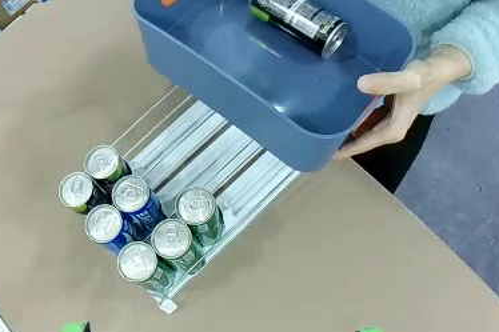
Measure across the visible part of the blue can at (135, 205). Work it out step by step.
Physical size ≈ 4.7 cm
Edge pixels: (124, 215), (153, 193)
Apparent size = √((153 − 124)² + (215 − 193)²) = 36 px
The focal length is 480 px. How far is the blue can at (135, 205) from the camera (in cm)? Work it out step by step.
Distance from the camera = focal length × physical size ÷ apparent size = 480 × 4.7 ÷ 36 = 62.7 cm
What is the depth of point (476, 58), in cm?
49.4
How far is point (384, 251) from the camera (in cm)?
70.7
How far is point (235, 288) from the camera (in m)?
0.72
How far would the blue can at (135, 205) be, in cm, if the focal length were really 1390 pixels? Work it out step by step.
Distance from the camera = focal length × physical size ÷ apparent size = 1390 × 4.7 ÷ 36 = 181.5 cm
